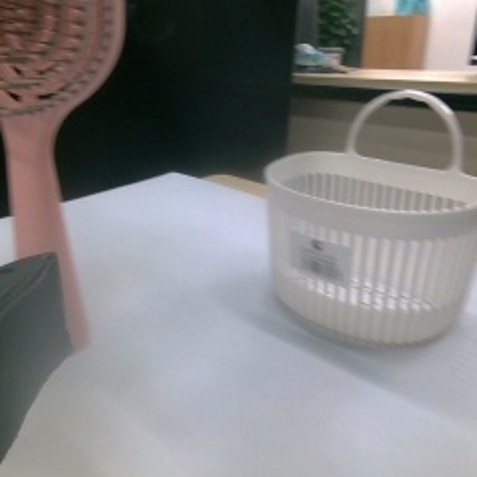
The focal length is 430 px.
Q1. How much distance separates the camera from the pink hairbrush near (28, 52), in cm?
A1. 16.9 centimetres

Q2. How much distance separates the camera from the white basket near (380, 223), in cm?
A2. 25.3 centimetres

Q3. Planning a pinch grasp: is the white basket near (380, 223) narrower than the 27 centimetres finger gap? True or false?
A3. true

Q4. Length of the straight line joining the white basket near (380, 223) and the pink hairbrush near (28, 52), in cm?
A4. 19.8 centimetres

